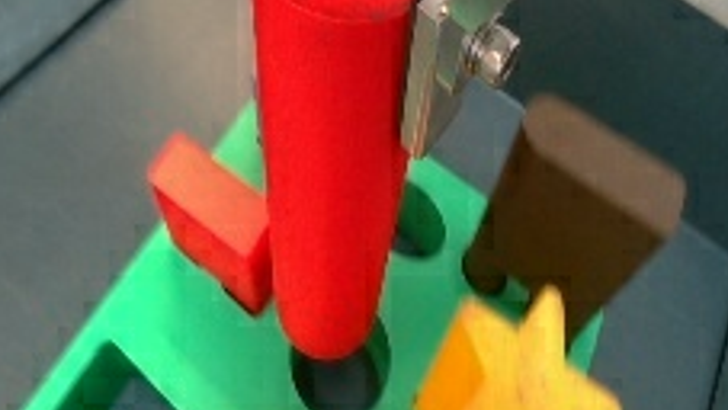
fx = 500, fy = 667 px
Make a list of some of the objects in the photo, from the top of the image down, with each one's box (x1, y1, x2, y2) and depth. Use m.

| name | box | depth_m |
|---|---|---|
| brown block | [465, 96, 686, 340] | 0.201 |
| red rectangular block | [148, 135, 273, 314] | 0.237 |

